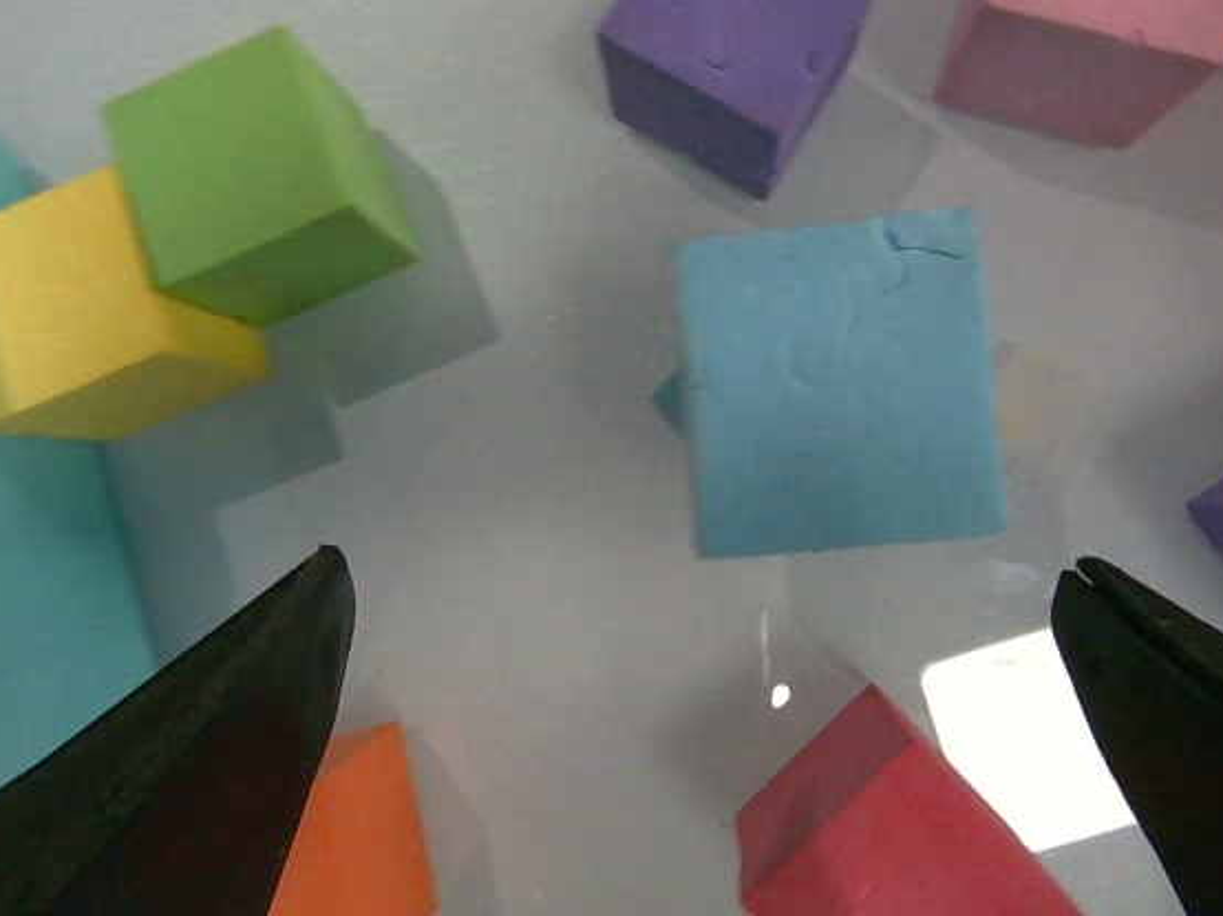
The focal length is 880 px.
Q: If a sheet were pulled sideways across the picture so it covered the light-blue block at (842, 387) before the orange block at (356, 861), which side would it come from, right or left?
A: Right.
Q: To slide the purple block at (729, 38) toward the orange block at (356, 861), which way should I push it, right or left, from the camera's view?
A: Left.
